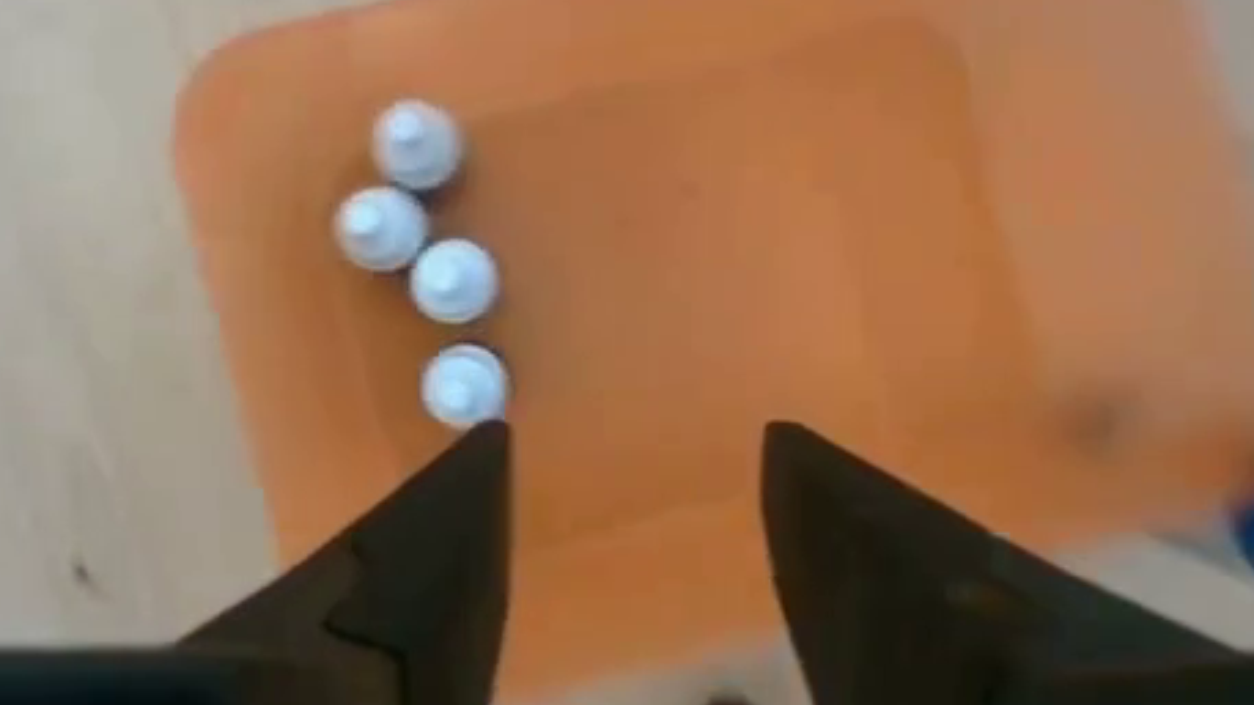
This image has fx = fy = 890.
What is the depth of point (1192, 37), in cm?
22.9
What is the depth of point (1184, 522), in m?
0.228
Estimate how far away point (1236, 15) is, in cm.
22.9
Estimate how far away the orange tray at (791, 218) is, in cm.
22.9
